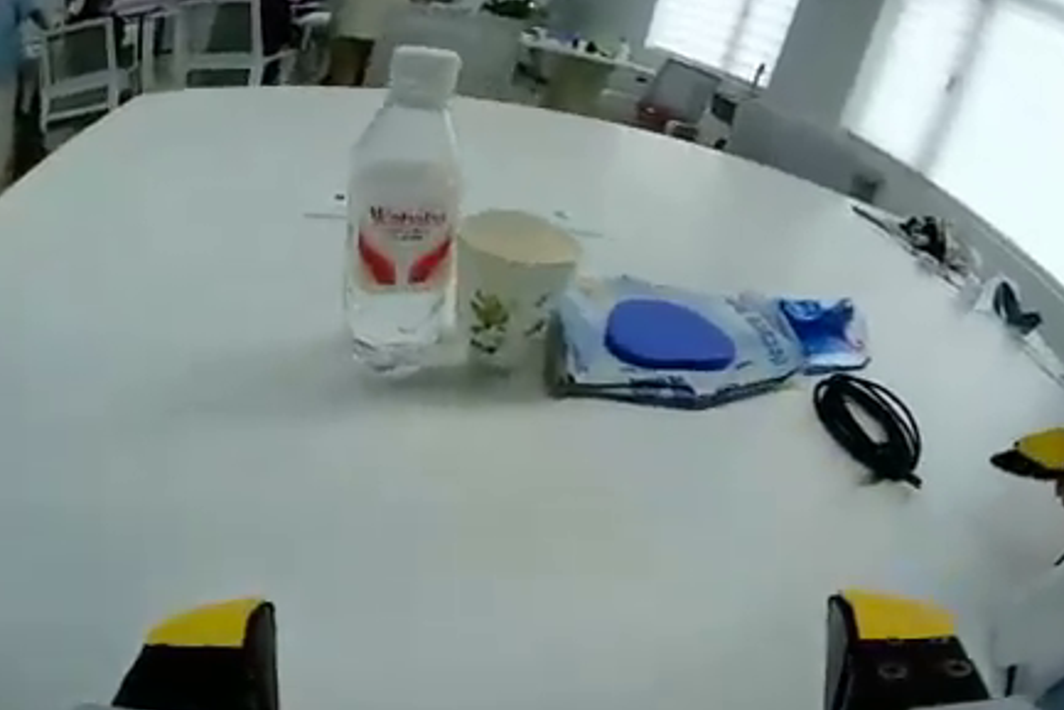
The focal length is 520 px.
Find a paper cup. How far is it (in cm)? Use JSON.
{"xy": [519, 286], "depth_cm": 27.0}
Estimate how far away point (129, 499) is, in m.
0.178
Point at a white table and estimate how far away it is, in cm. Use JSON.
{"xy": [116, 433], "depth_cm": 19.9}
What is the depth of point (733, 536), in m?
0.261
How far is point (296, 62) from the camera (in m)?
2.202
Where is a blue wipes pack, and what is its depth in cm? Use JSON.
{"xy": [681, 342], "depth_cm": 37.1}
